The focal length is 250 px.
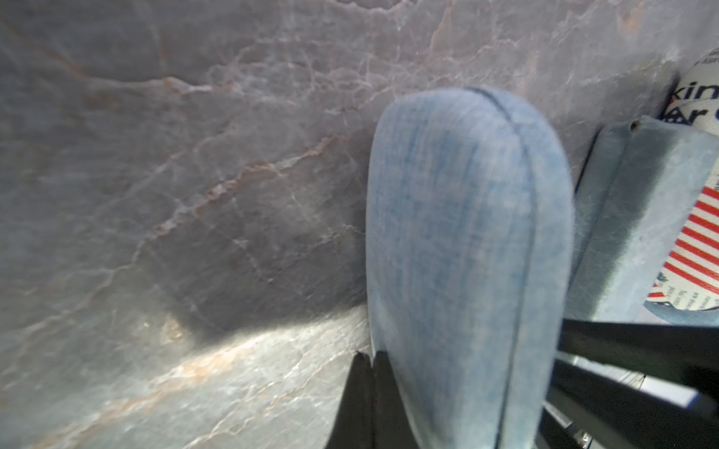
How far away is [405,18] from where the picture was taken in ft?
0.263

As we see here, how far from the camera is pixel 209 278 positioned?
0.081 metres

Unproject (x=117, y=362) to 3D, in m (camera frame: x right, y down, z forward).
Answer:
(-0.073, 0.039, 0.079)

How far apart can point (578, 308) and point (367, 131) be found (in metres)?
0.163

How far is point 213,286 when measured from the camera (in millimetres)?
83

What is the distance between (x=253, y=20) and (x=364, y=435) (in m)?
0.102

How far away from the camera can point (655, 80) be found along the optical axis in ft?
0.492

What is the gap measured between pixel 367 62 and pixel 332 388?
0.127 m

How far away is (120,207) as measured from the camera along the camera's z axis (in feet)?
0.219

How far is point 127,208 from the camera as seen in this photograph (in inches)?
2.65

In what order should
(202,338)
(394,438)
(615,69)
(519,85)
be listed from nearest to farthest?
(394,438) < (202,338) < (519,85) < (615,69)

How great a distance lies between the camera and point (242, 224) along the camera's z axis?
3.15 inches

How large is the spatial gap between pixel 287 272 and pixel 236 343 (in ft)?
0.098

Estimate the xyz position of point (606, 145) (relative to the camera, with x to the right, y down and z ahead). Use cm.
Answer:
(13.4, -4.0, 13.6)

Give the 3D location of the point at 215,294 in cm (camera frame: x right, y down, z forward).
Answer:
(-4.7, 2.1, 8.4)

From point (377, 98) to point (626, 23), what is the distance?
14.2cm

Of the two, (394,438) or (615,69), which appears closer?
(394,438)

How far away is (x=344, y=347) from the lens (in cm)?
11.5

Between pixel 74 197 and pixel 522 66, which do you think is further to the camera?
pixel 522 66

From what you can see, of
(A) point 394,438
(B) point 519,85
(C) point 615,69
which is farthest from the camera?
(C) point 615,69

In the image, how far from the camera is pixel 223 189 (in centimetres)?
7.5
